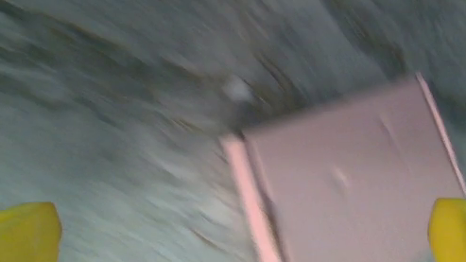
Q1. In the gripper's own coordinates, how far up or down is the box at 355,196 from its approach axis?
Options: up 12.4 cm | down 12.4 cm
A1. down 12.4 cm

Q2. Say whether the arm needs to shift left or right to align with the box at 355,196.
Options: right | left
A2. right

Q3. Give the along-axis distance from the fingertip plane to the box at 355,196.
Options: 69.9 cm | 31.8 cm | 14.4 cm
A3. 14.4 cm

